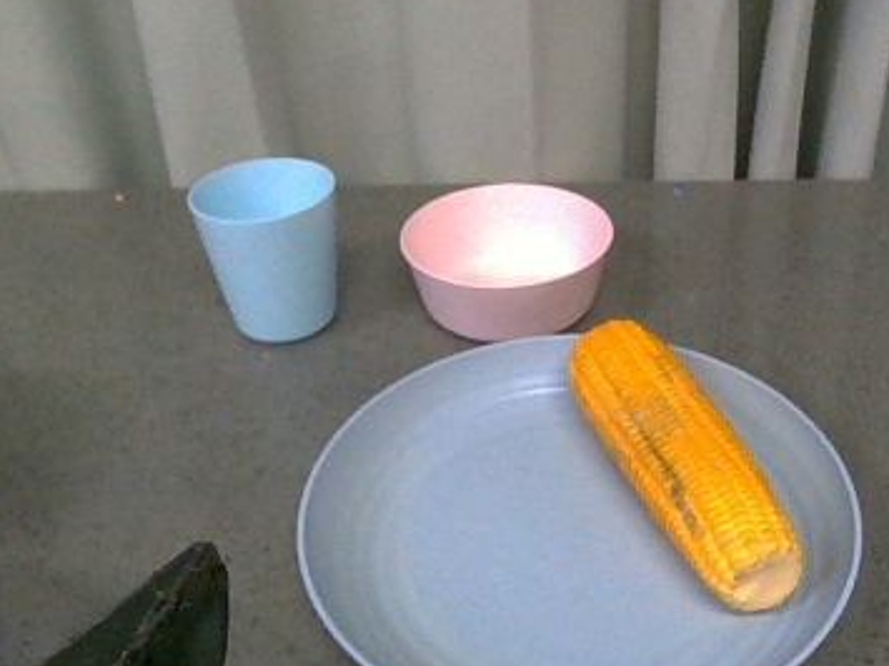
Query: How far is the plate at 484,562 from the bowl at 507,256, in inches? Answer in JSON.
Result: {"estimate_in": 9.6}
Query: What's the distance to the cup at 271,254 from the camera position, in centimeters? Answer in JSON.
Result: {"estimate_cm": 51.2}
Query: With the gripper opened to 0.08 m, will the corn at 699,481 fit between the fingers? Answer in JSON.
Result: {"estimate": true}
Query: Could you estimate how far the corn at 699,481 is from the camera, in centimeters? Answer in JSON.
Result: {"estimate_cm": 38.6}
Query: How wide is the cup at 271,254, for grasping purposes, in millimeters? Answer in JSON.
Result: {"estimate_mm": 67}
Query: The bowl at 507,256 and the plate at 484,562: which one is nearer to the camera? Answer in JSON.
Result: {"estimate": "plate"}
